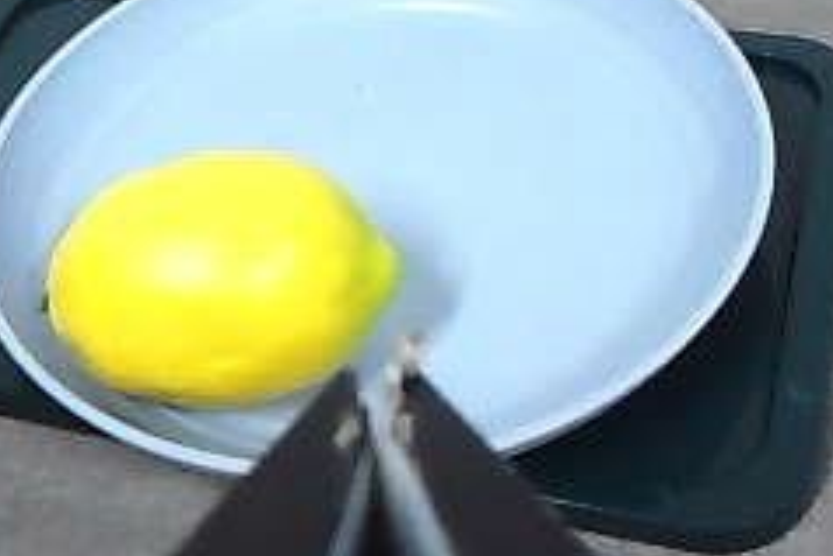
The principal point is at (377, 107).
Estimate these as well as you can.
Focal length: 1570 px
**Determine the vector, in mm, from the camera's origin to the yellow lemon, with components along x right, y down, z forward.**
[-34, 36, 336]

